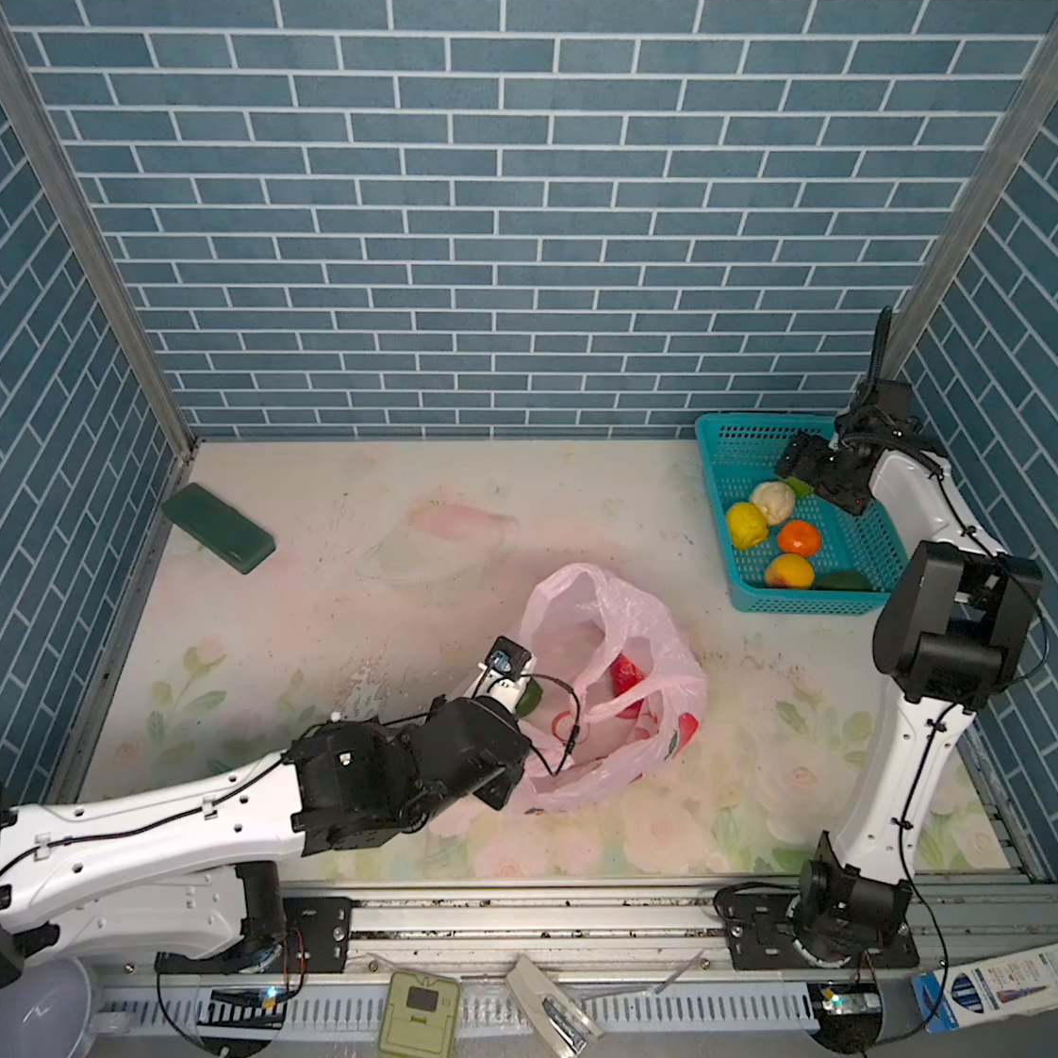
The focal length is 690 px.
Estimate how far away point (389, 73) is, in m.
0.819
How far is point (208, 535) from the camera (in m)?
1.093
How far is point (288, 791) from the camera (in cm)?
48.6
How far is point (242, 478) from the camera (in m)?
1.192
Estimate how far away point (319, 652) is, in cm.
97.6
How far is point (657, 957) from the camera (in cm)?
74.4
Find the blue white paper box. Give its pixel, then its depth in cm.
(1057, 973), 71.8 cm
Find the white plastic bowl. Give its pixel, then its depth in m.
(50, 995), 0.709 m
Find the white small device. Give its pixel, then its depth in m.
(538, 995), 0.698 m
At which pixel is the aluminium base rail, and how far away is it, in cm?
(397, 927), 76.4 cm
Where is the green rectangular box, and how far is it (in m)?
(213, 525), 1.110 m
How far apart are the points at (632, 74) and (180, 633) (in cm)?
94.5
